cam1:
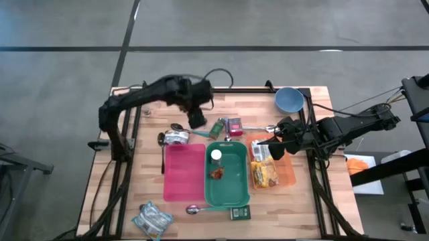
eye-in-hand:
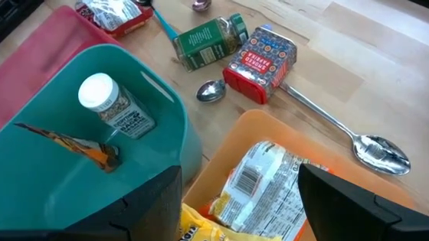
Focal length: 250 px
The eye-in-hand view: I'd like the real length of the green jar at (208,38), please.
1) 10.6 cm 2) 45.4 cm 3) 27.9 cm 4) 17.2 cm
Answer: 1) 10.6 cm
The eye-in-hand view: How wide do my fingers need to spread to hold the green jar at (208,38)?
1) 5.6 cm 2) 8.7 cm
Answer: 1) 5.6 cm
